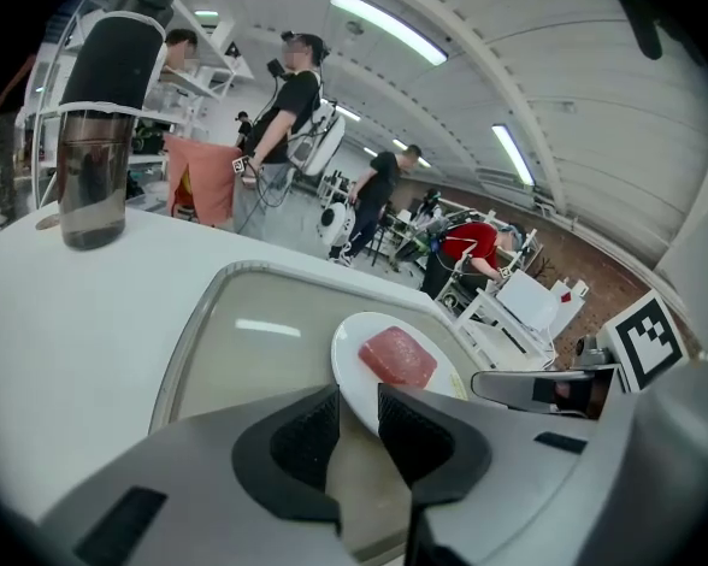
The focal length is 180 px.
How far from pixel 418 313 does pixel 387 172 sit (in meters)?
1.75

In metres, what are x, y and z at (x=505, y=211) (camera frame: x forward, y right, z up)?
(3.094, 3.220, 1.589)

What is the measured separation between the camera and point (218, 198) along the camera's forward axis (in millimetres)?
1112

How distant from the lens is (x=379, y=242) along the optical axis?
2699 mm

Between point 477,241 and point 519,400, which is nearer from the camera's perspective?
point 519,400

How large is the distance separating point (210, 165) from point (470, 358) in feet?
5.20

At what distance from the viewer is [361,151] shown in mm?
4753

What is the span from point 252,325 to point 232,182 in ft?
4.87

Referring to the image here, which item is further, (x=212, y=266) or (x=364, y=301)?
(x=364, y=301)

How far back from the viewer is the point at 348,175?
5093 millimetres

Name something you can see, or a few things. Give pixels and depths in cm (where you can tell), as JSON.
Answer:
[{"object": "meat", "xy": [397, 357]}, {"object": "plate", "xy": [347, 360], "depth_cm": 13.8}]

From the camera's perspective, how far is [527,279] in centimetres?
85.7

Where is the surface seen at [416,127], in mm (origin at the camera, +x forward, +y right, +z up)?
(3238, 1328, 3486)

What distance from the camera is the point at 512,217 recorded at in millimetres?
2950

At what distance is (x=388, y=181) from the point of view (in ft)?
5.49

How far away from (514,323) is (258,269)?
1.20 meters

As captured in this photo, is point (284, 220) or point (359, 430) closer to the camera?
point (359, 430)

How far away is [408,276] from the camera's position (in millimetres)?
3383
